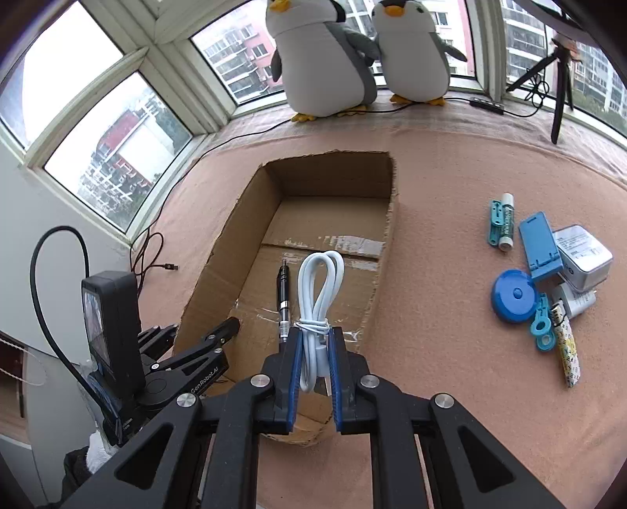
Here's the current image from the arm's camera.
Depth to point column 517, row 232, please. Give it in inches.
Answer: 7.4 inches.
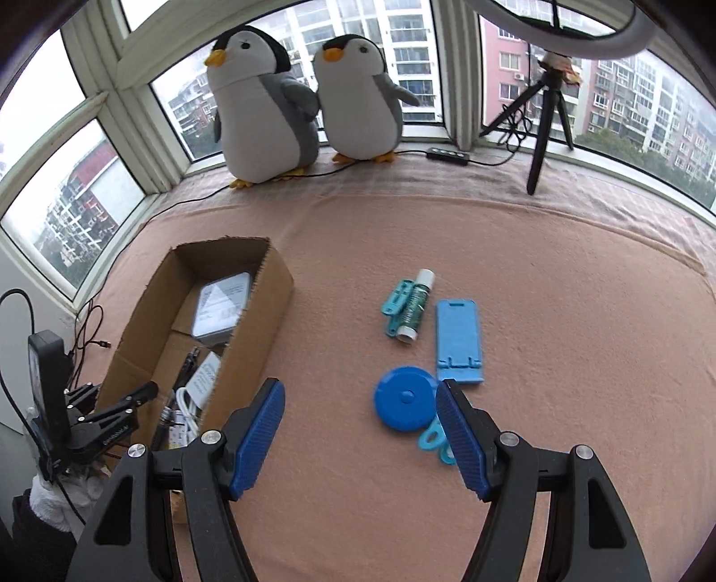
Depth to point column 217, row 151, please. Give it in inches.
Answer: 21.7 inches.
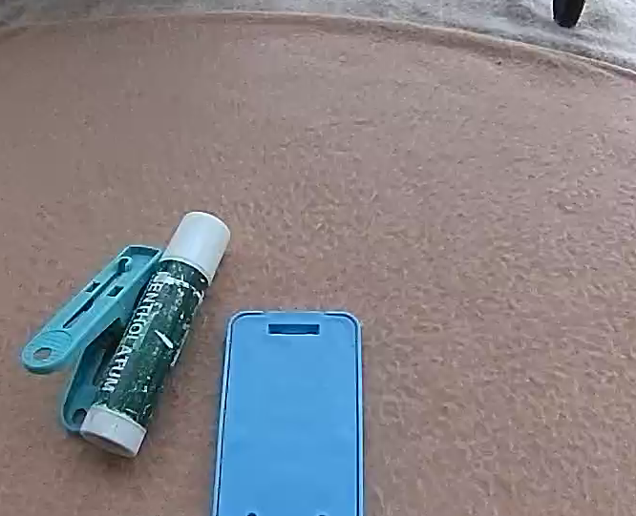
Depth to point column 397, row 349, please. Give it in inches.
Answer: 6.3 inches.
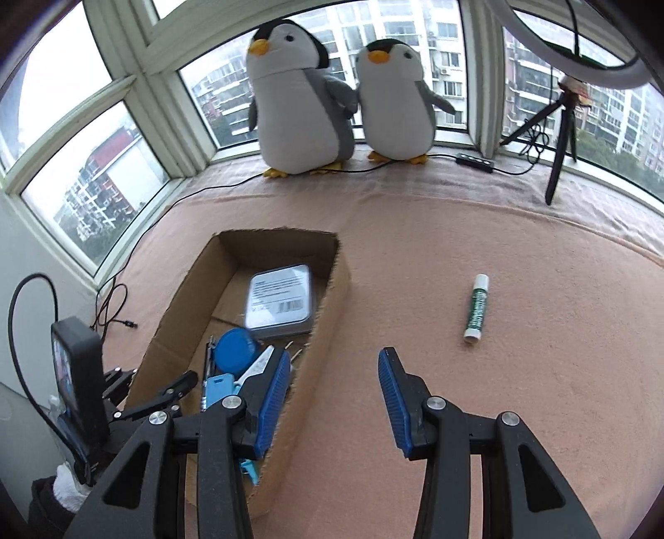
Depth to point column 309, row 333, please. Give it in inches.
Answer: 9.5 inches.
